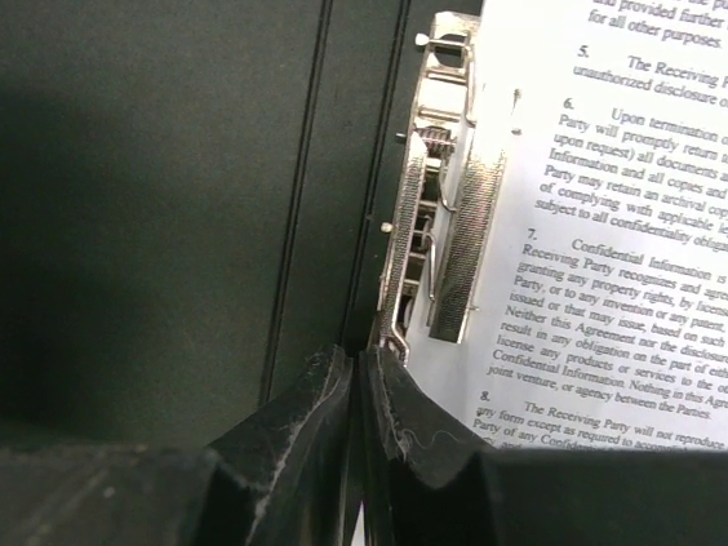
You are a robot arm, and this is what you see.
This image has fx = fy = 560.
1. is the printed sheet at pixel column 724, row 238 closer than 30 centimeters to the camera
Return a boolean.
True
2. Quick one: depth of the spot at pixel column 445, row 222?
About 14.9 centimeters from the camera.
3. From this vantage point, how far off is the spot at pixel column 254, row 347?
Somewhere near 15.9 centimeters.
4. Tell me the distance between the printed sheet at pixel column 724, row 238 and the spot at pixel column 445, row 222.
Estimated: 7.8 centimeters.
